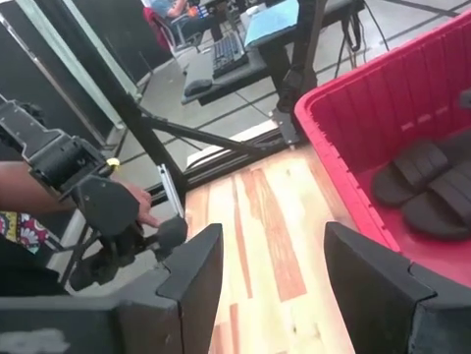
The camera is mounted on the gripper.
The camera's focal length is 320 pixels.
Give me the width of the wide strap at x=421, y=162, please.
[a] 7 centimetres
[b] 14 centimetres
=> a
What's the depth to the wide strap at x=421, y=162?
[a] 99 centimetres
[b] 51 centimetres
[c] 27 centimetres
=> b
